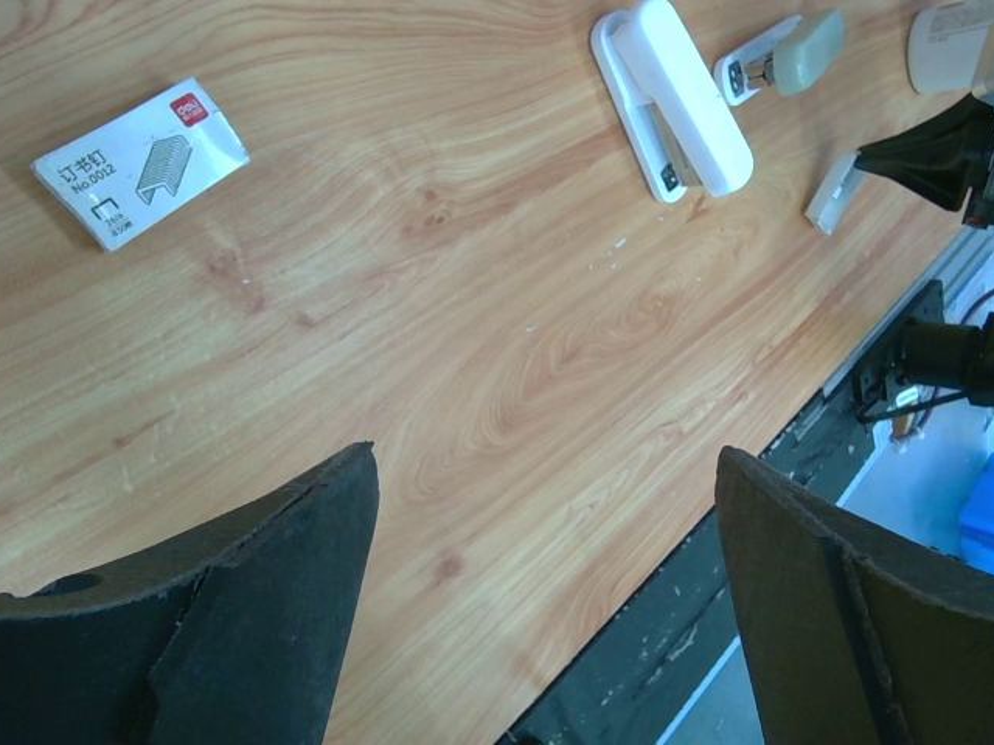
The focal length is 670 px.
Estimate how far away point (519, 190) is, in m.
0.326
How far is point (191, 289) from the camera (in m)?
0.235
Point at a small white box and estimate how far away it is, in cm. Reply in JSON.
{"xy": [129, 171], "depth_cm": 20.3}
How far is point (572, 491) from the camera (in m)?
0.383
